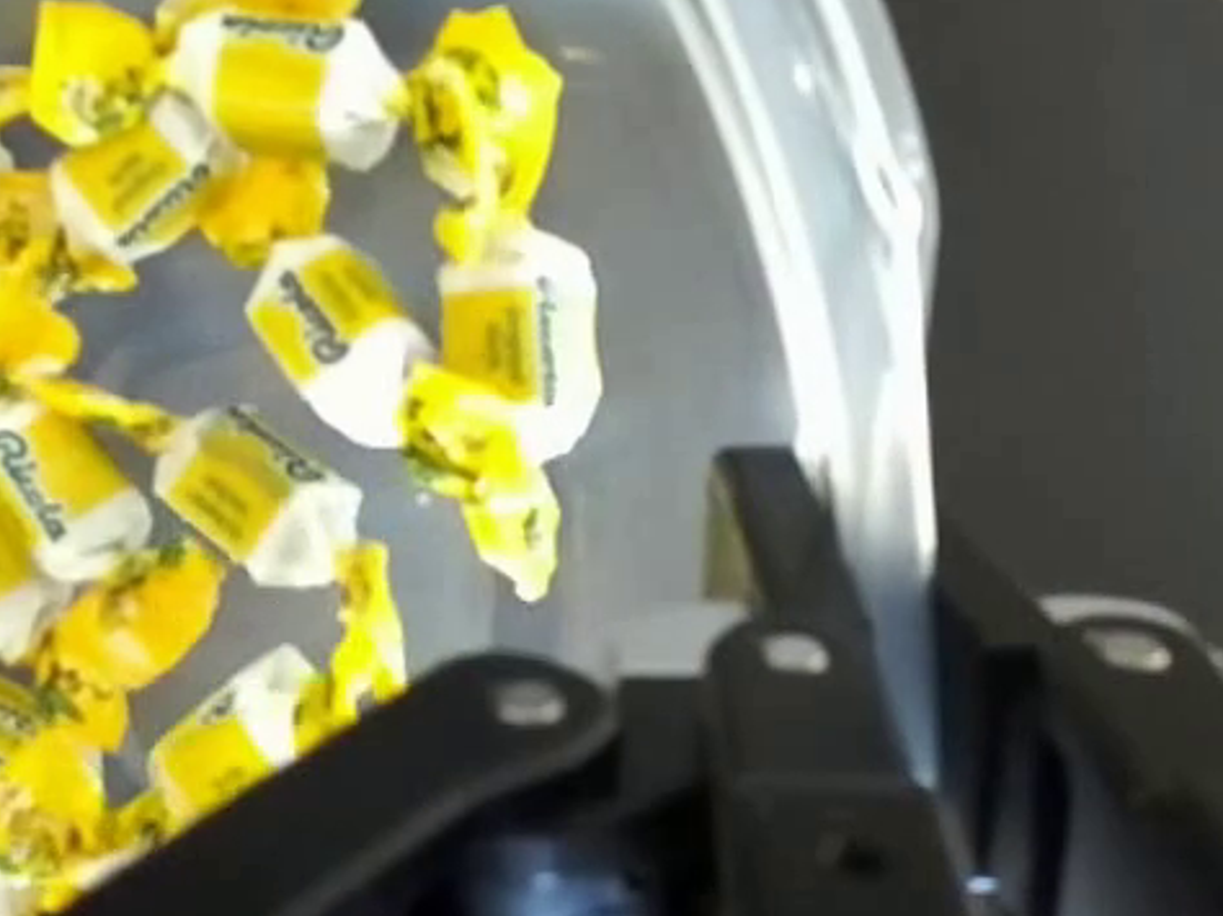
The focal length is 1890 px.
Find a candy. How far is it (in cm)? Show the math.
Location: (331, 321)
Endpoints: (274, 251), (399, 406)
Size in the image = √((399 − 274)² + (406 − 251)²) = 199 px
True size ≈ 2.3 cm
Distance = focal length × true size / size in the image = 1890 × 2.3 / 199 = 21.8 cm
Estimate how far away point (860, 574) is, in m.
0.15
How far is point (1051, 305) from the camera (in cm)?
40.4
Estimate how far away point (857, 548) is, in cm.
15.5
